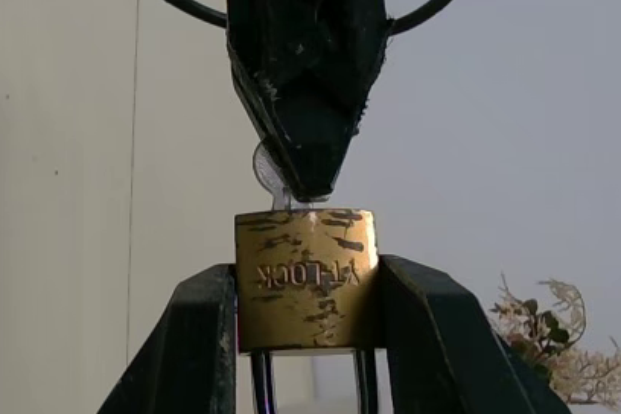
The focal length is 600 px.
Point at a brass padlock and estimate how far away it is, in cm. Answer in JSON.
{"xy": [306, 279], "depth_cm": 9.5}
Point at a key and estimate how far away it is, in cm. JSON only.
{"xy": [265, 171], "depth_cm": 10.7}
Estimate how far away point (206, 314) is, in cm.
8.0
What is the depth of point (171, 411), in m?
0.066
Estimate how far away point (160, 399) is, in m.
0.067
